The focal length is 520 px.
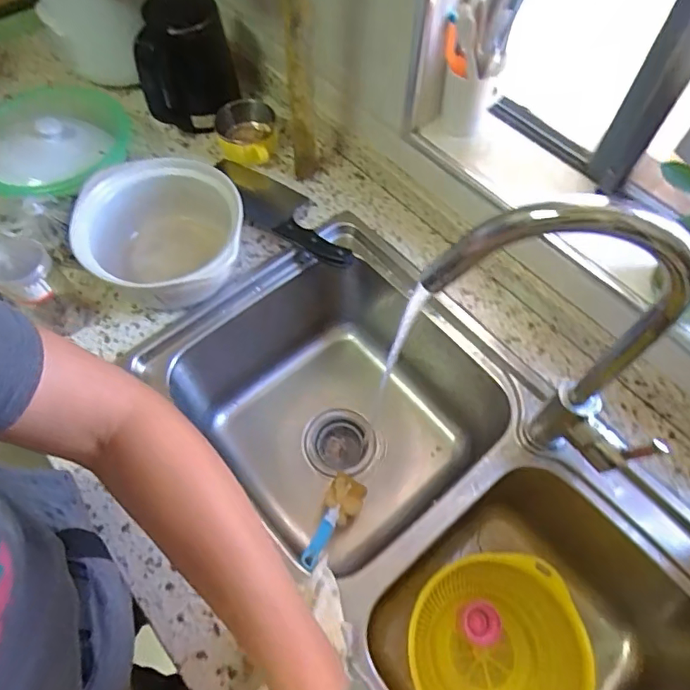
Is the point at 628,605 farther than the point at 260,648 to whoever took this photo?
Yes

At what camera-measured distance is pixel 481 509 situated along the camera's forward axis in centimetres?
71.3

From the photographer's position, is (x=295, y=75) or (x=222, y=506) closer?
(x=222, y=506)

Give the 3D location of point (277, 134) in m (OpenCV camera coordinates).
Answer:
(-0.108, -0.335, 0.824)

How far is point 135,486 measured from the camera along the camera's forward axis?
13.07 inches

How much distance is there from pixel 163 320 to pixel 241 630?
1.540ft

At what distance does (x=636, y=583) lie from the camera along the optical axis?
2.078 feet

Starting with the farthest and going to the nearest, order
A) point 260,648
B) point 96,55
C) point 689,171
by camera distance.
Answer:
point 96,55 > point 689,171 > point 260,648

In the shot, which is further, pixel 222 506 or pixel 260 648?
pixel 222 506

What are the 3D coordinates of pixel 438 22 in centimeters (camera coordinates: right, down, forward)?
(11.1, -38.3, 61.6)

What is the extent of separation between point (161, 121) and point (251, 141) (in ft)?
0.560

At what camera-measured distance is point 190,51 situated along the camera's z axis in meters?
0.749

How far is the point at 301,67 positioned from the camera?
638 mm

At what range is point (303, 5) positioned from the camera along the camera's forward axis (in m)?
0.563

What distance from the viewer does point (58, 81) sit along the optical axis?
915 millimetres

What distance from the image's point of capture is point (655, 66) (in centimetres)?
53.7

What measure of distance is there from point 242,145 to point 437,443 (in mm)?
551

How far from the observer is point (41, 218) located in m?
0.679

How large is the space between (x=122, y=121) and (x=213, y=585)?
80.5cm

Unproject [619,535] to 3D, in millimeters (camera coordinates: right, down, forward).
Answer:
(316, 219, 595)

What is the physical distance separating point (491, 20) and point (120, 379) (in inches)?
23.11

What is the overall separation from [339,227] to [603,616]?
0.643 metres

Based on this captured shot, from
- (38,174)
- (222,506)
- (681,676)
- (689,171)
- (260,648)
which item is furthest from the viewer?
(38,174)
